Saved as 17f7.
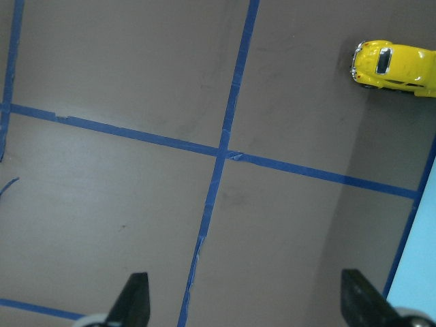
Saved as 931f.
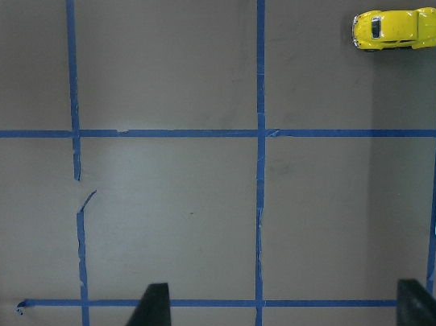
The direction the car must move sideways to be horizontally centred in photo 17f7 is left.
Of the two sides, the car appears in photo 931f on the right.
